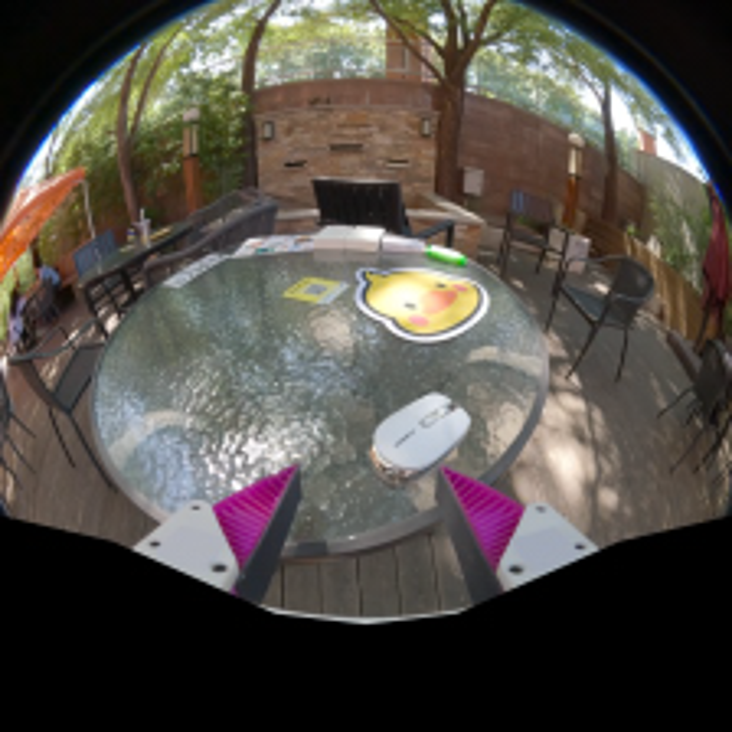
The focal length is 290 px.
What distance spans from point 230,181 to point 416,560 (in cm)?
416.8

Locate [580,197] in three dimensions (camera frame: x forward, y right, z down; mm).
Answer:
(3286, 3859, -3023)

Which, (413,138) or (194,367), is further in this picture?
(413,138)

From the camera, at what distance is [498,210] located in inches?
152.20

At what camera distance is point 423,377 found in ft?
1.032

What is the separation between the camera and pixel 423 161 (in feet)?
10.775

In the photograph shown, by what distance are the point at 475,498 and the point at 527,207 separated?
309.2 centimetres

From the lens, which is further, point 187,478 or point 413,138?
point 413,138

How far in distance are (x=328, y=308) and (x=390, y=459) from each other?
27.2 cm

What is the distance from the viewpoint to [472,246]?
8.125ft

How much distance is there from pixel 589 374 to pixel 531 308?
773 millimetres

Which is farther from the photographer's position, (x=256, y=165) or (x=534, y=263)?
(x=256, y=165)

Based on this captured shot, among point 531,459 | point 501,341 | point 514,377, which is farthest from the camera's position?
point 531,459

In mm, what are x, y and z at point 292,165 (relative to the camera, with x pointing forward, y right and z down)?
(3209, -1046, -2830)

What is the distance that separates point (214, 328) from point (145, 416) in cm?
17.6

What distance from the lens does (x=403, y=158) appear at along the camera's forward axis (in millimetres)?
3255

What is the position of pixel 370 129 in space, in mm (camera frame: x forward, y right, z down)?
(2920, 61, -3259)

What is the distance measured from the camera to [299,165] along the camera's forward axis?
322.6 cm

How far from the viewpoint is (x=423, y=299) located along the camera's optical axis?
450mm

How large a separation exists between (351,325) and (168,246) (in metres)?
1.159

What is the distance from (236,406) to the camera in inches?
10.77

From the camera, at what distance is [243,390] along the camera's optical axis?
29.2cm

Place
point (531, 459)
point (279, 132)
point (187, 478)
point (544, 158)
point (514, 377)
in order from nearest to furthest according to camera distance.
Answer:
1. point (187, 478)
2. point (514, 377)
3. point (531, 459)
4. point (279, 132)
5. point (544, 158)
